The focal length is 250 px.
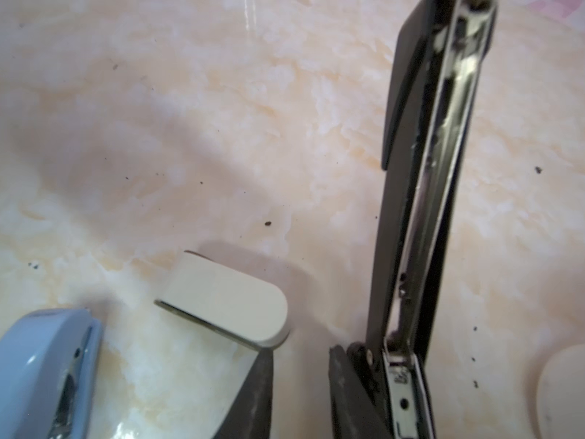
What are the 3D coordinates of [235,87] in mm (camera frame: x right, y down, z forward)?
(-47, -103, 208)

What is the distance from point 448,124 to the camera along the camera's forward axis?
87mm

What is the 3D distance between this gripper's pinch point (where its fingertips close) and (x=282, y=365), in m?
0.04

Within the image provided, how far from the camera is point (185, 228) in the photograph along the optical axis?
0.506 feet

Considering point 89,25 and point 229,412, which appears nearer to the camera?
point 229,412

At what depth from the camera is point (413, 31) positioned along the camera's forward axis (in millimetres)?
91

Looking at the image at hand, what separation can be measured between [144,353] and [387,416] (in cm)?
11.7

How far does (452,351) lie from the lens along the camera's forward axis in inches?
5.32

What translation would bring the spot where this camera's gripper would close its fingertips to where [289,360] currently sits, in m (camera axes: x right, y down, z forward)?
(-0.004, 0.018, 0.034)

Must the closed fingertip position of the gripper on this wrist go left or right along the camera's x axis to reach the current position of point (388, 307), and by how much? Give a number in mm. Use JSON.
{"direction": "right", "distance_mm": 39}

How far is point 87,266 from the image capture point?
14.1cm

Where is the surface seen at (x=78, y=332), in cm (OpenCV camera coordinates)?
(-9.5, 4.7, 11.3)

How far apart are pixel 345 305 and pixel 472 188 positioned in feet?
0.44

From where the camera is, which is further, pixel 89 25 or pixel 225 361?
pixel 89 25

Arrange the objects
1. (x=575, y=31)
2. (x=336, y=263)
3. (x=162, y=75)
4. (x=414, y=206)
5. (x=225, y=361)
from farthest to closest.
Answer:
(x=575, y=31) → (x=162, y=75) → (x=336, y=263) → (x=225, y=361) → (x=414, y=206)

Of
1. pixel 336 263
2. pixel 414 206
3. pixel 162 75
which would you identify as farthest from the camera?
pixel 162 75

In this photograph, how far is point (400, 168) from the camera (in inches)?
3.85

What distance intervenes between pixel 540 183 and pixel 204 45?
1.004 ft

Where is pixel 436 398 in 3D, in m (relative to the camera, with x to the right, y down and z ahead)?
(0.075, 0.087, 0.125)

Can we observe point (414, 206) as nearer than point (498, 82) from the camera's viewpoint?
Yes

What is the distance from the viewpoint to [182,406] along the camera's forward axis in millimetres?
118

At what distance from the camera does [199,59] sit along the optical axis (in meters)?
0.22

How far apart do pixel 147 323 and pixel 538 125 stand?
1.114 feet

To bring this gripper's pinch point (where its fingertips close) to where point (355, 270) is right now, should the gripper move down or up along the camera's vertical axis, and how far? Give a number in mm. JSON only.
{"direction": "up", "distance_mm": 21}

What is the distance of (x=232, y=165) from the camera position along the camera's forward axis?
0.576 feet

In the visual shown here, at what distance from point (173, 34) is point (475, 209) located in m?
0.29

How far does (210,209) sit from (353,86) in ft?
0.54
